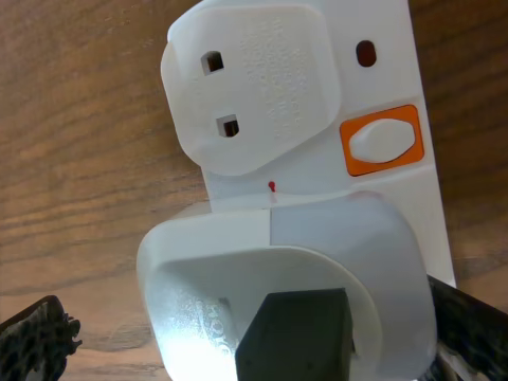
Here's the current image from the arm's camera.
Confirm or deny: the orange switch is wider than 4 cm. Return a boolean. False
